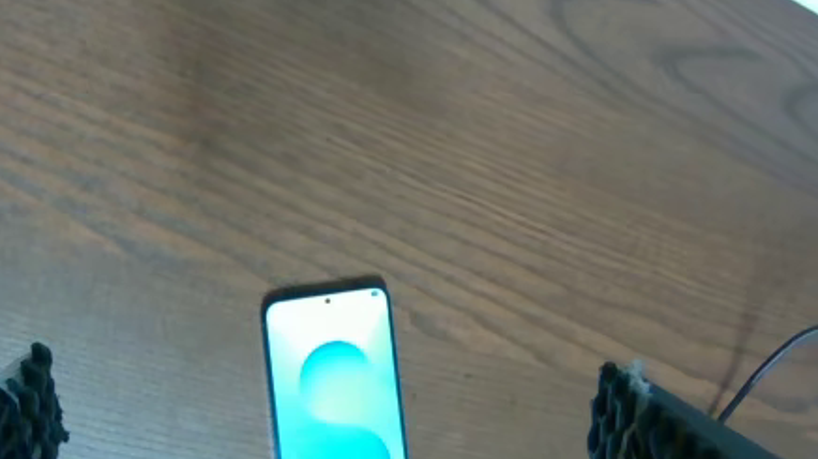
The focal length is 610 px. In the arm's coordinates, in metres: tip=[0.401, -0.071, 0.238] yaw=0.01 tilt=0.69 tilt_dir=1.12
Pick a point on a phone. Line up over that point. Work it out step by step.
Phone: at (329, 321)
Where the gripper would land: (168, 319)
Gap right in the image ≈ 0.087 m
Gap up in the image ≈ -0.002 m
Image right, in the arm's axes = (cos(yaw), sin(yaw)) = (cos(0.01), sin(0.01)) = (1.000, 0.010)
Image up, in the arm's axes = (-sin(yaw), cos(yaw)) = (-0.010, 1.000)
Move = gap right · image right + gap up · image up = 0.087 · (1.000, 0.010) + (-0.002) · (-0.010, 1.000) = (0.087, -0.001) m
Target = tip + move = (0.401, -0.071) + (0.087, -0.001) = (0.488, -0.072) m
Distance to move = √(0.087² + (-0.001)²) = 0.087 m
Lined up already (within 0.02 m)? 0.087 ≥ 0.02, so no
